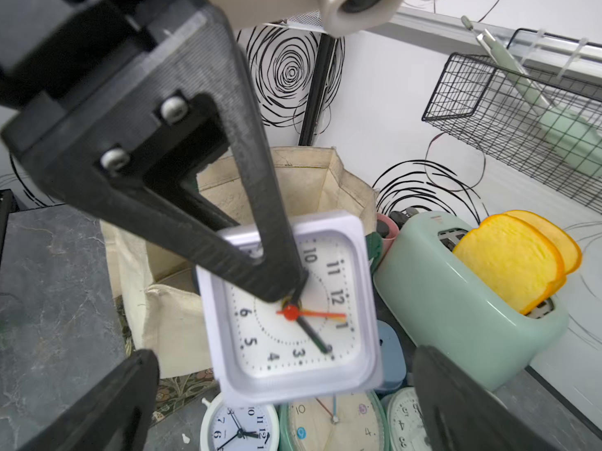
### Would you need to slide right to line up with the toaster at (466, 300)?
yes

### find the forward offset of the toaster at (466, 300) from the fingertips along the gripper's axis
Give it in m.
I'd say 0.215 metres.

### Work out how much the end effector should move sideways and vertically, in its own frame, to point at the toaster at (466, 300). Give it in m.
Shift 0.240 metres right and 0.183 metres down.

